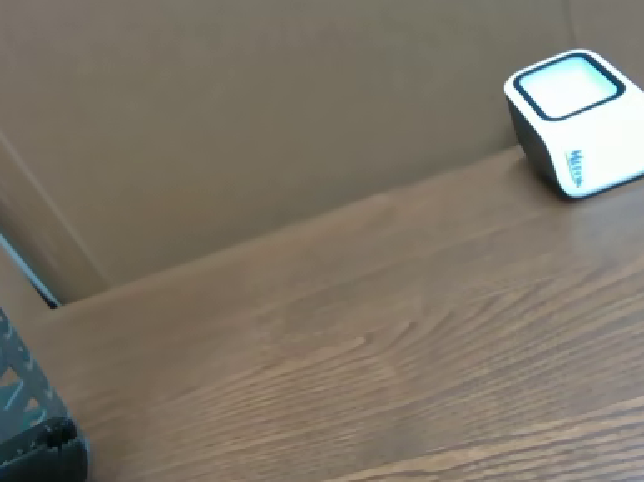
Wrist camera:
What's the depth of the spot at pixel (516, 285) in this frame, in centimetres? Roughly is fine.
Maybe 38 cm.
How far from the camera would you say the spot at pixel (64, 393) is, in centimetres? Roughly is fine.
Estimated at 53 cm.
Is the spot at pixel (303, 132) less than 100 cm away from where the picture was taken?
Yes
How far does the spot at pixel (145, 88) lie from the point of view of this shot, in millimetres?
Approximately 635 mm.
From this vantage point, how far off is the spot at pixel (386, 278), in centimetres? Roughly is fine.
That's 46 cm.
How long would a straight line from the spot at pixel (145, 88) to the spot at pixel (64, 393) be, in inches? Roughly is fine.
I'd say 13 in.
